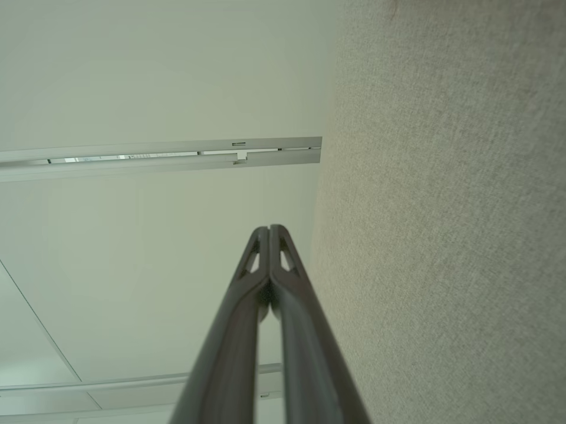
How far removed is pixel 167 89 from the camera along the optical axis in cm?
63.7

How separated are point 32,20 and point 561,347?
85.4 centimetres

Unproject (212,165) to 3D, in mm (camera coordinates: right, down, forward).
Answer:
(-182, -120, 738)

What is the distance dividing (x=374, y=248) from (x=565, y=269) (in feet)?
0.498

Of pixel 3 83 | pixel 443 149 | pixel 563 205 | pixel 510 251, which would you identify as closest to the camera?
pixel 563 205

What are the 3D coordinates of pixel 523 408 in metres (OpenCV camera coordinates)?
(0.116, 0.095, 0.143)

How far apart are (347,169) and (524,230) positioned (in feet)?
0.657

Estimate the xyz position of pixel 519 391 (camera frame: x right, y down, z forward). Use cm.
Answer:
(11.4, 8.7, 14.5)

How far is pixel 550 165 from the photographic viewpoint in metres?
0.124

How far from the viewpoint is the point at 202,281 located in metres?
0.927

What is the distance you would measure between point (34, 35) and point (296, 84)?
56.4cm

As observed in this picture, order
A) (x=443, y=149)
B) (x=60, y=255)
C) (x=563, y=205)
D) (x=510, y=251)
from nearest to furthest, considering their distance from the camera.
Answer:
(x=563, y=205)
(x=510, y=251)
(x=443, y=149)
(x=60, y=255)

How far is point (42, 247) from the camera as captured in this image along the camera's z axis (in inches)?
29.56

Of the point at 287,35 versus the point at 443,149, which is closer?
the point at 443,149

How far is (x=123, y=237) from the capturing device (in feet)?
2.589

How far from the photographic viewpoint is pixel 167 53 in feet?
1.974

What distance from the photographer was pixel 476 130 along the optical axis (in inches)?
6.20

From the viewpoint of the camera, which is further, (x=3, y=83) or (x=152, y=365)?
(x=152, y=365)

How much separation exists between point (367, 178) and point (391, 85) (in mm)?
83

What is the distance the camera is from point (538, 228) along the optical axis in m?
0.131

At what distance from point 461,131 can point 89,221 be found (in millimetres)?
853

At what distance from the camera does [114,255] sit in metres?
0.814
